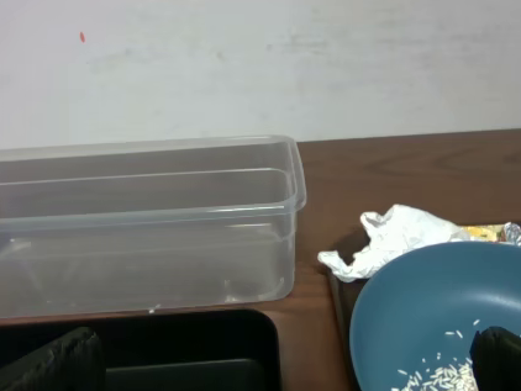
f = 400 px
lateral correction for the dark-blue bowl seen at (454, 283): right
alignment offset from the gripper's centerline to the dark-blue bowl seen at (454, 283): 13 cm right, then 12 cm down
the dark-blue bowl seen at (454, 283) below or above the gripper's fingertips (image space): above
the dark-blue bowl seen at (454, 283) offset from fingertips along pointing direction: 18 cm
